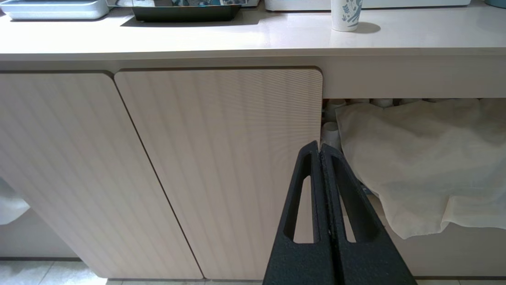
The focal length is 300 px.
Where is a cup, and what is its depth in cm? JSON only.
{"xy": [347, 12], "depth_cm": 57.0}
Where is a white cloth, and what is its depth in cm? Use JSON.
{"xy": [469, 162], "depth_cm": 82.8}
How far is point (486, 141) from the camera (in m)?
0.808
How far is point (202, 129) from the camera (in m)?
0.652
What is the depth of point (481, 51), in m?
0.534
